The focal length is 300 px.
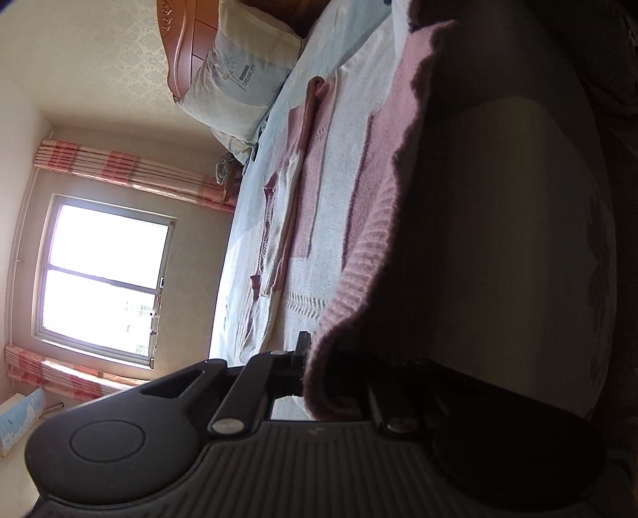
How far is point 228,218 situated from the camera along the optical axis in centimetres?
258.2

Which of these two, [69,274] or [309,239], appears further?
[69,274]

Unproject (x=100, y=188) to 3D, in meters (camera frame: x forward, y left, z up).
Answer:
(2.164, 2.004, 0.757)

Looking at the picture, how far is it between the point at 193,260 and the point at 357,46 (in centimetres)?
248.0

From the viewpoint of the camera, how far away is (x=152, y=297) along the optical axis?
2.45 metres

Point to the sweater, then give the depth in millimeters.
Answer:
(319, 191), 317 millimeters

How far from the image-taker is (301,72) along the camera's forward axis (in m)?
0.65

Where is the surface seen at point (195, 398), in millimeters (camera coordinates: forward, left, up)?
(71, 33, -35)

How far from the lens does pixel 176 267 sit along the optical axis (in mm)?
2449

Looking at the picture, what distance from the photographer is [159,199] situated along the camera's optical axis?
238.1cm

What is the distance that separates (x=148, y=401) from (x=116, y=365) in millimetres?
2933

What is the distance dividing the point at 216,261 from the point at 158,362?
1091 mm

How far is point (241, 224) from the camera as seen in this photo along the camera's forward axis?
1010mm

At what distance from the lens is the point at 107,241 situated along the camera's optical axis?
227.6cm

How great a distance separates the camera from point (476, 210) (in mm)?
122

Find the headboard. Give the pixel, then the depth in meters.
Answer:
[180, 52], 1.053 meters

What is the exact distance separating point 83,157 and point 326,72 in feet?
8.90

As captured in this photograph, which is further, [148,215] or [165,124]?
[148,215]

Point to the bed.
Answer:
(339, 52)
